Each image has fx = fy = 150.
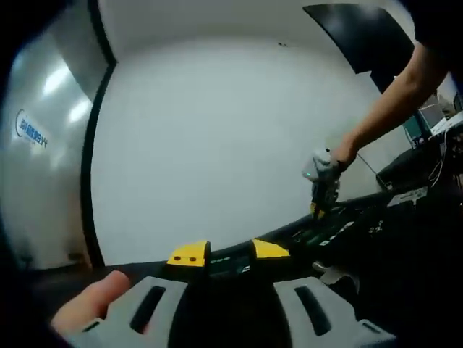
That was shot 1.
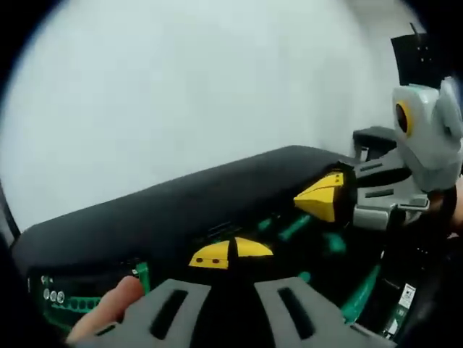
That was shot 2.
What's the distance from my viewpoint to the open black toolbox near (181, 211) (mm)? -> 203 millimetres.
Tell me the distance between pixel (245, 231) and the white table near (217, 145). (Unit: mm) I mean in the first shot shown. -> 411 millimetres.
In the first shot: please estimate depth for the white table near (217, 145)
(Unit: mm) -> 712 millimetres.
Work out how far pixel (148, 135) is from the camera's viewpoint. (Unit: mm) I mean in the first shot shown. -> 670 millimetres.
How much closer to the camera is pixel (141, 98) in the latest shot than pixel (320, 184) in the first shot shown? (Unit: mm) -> 95 millimetres.
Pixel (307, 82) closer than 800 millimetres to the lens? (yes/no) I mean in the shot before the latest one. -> No.
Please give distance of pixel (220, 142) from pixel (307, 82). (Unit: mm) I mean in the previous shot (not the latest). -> 929 millimetres.
